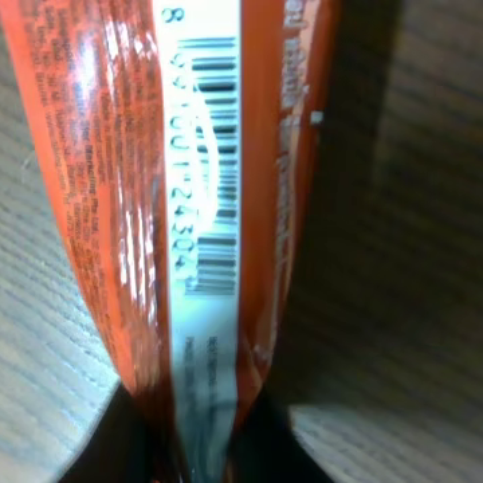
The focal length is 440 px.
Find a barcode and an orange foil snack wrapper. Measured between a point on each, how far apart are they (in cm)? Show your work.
Barcode: pixel (213, 52), depth ≈ 5.6 cm
Orange foil snack wrapper: pixel (172, 86), depth ≈ 5.8 cm
Offset across the image ≈ 0.6 cm
Depth offset = 5.8 - 5.6 = 0.2 cm
Straight-line distance = sqrt(offset across the image^2 + depth offset^2) = sqrt(0.6^2 + 0.2^2) = 0.6 cm
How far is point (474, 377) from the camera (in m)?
0.076
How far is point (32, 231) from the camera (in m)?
0.102
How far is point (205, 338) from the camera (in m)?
0.066
